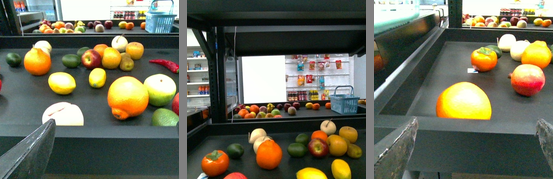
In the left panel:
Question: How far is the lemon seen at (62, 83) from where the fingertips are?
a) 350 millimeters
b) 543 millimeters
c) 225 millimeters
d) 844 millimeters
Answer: a) 350 millimeters

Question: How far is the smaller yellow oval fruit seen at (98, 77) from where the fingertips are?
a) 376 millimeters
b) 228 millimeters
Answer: a) 376 millimeters

